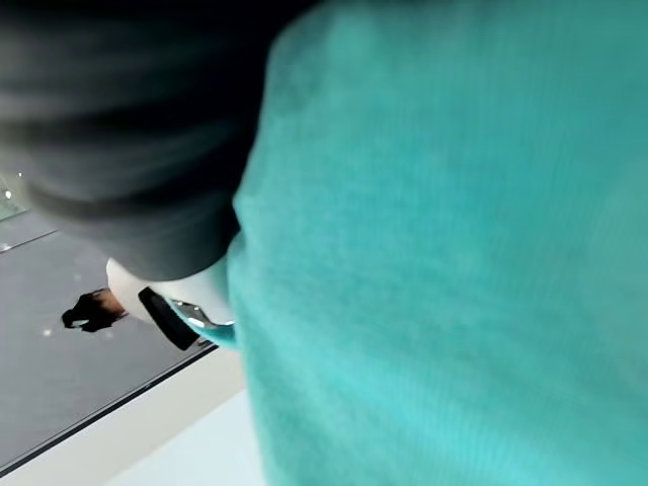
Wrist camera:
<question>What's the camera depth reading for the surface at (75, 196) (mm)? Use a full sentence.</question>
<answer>Measured from the camera, the surface at (75, 196) is 74 mm away.</answer>
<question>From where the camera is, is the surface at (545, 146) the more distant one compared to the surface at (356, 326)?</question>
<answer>no</answer>
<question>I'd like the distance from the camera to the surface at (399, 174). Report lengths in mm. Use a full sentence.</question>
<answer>The distance between the camera and the surface at (399, 174) comes out to 61 mm.</answer>
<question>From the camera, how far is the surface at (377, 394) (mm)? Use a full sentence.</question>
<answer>As far as I can tell, the surface at (377, 394) is 74 mm from the camera.</answer>
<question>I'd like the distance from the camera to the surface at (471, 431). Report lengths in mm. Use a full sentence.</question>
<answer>As far as I can tell, the surface at (471, 431) is 67 mm from the camera.</answer>
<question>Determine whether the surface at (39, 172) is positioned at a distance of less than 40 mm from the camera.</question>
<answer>no</answer>
